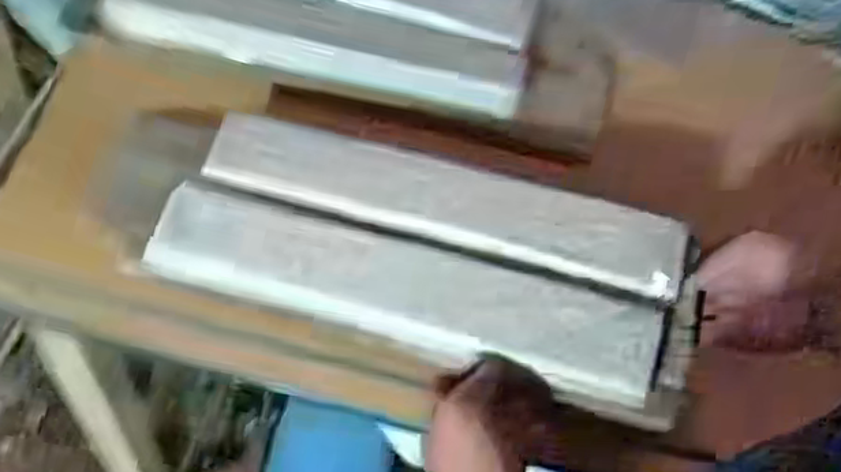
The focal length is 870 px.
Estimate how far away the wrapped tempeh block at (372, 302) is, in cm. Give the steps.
Endpoints: (154, 226), (655, 364)
Real size ≈ 37.7 cm
Size in pixels = √((655 - 154)² + (364 - 226)²) = 520 px
Depth = focal length × real size / size in pixels = 870 × 37.7 / 520 = 63.1 cm
